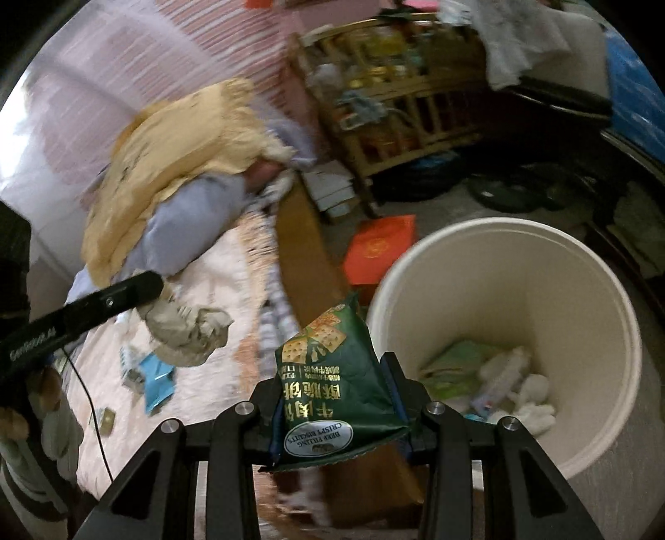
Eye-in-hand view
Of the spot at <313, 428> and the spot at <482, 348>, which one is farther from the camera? spot at <482, 348>
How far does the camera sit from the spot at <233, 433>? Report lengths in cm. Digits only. 6.5
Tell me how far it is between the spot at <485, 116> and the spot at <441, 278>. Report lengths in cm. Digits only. 108.0
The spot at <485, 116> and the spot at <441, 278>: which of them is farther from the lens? spot at <485, 116>
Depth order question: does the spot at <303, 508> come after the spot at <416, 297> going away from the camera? No.
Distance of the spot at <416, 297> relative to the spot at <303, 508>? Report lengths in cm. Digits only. 22.9
